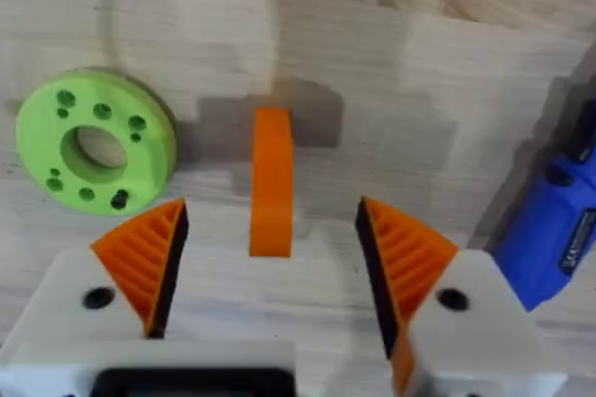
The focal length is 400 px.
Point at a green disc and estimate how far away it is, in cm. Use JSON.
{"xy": [89, 99], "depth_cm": 21.6}
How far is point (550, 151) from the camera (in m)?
0.26
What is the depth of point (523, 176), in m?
0.27
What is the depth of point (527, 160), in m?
0.26
